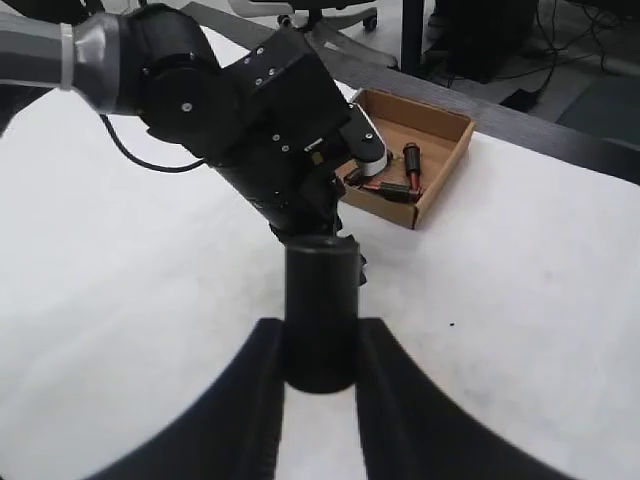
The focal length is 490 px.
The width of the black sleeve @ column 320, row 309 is 1.7 centimetres.
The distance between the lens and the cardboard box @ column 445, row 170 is 54.0 centimetres.
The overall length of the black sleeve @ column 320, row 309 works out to 3.6 centimetres.
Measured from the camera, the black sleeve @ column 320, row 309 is 11.2 centimetres away.
